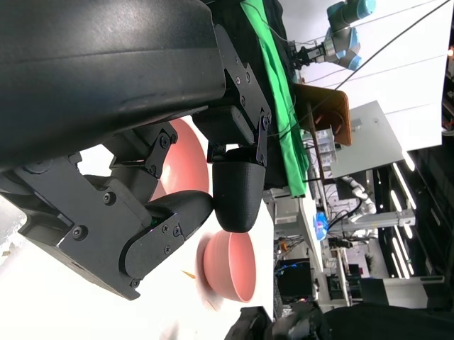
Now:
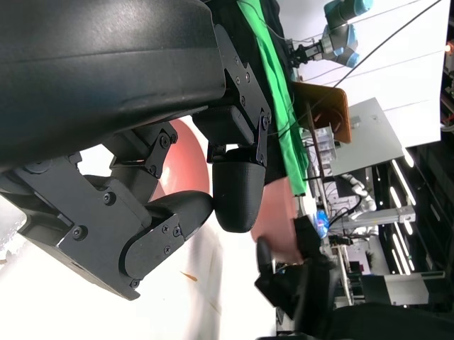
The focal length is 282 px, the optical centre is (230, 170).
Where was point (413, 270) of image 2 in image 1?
[412, 274]
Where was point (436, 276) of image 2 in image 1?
[435, 281]
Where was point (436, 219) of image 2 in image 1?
[436, 224]
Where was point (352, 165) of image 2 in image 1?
[352, 167]
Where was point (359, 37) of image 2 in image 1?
[361, 40]
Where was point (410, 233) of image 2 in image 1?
[410, 237]
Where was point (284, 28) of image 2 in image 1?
[287, 30]
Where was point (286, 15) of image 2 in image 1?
[289, 17]
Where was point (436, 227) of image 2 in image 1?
[436, 231]
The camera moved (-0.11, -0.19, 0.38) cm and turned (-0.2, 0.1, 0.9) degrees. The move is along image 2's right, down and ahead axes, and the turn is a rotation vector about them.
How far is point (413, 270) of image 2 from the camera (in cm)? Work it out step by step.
Match in image 1: (412, 274)
Lens distortion: small
Without the rotation = (412, 274) rotated by (0.2, -0.1, -0.9) degrees = (413, 270)
Shift in x = 413 - 413 = 0 px, too small to triangulate
Estimated depth: about 450.7 cm
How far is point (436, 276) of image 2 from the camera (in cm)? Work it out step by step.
Match in image 1: (435, 281)
Lens distortion: small
Without the rotation = (435, 281) rotated by (0.2, -0.1, -0.9) degrees = (436, 277)
Shift in y = 277 - 276 = 1 px, too small to triangulate
Estimated depth: about 424.2 cm
